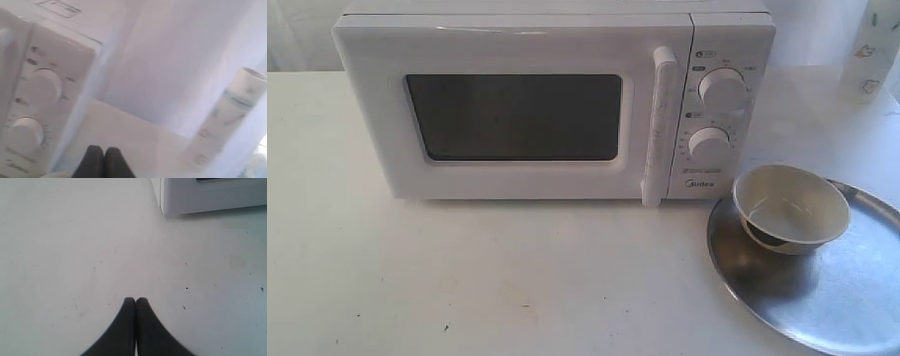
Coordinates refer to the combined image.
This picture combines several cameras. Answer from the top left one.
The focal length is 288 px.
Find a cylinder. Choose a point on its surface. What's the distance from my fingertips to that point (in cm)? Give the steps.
Where the fingertips would meet: at (102, 168), depth: about 12.0 cm
Cylinder: at (227, 113), depth: about 61.2 cm
Forward = object depth - fingertip depth = 61.2 - 12.0 = 49.2 cm
Right of the fingertips: about 26.2 cm
Down from the fingertips: about 1.3 cm
Straight-line distance = sqrt(forward^2 + right^2 + down^2) = sqrt(49.2^2 + 26.2^2 + 1.3^2) = 55.8 cm
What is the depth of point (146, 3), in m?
0.719
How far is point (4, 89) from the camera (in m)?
0.379
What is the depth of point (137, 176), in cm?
59.7
